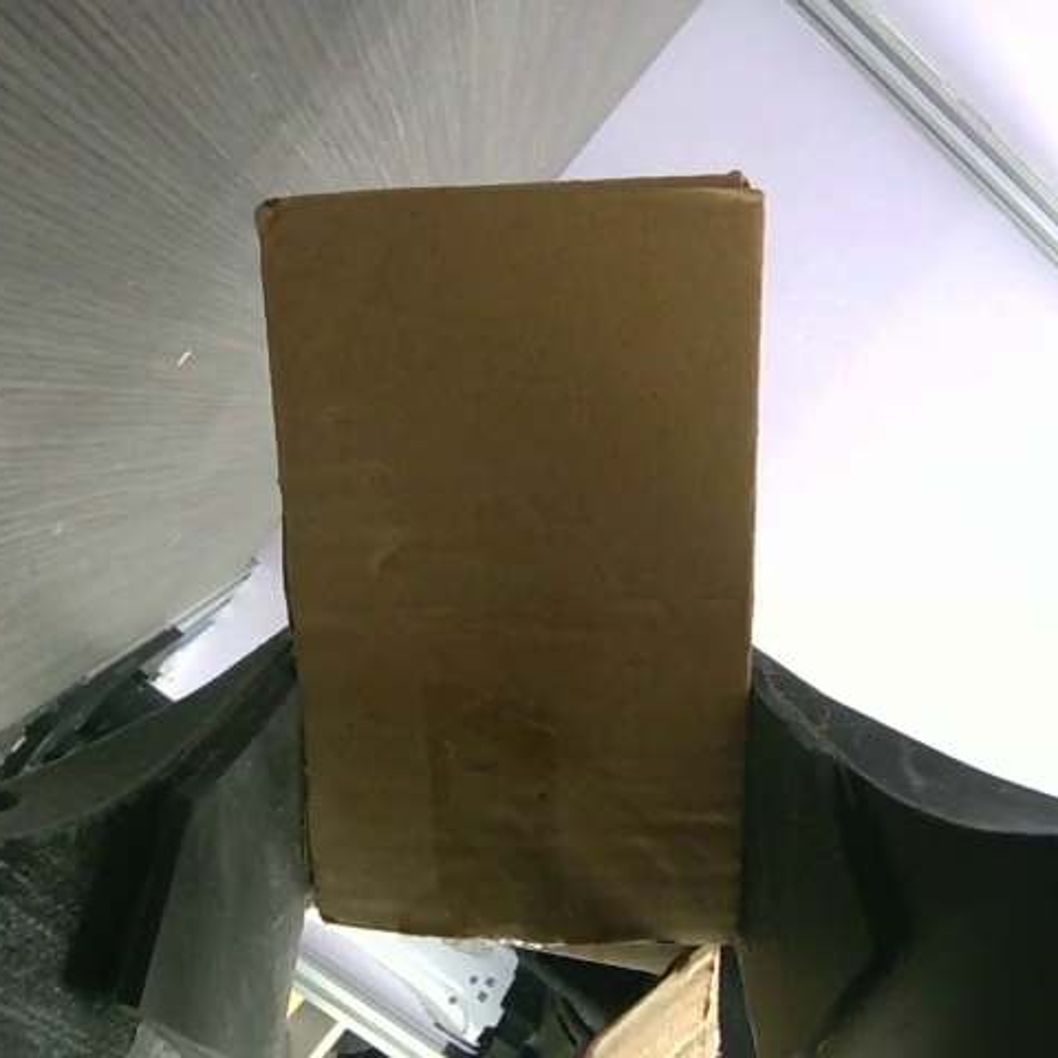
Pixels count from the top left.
> what length is the box at (516, 369)
Round it.
10 cm.
> width of the box at (516, 369)? Round it.
6 cm.
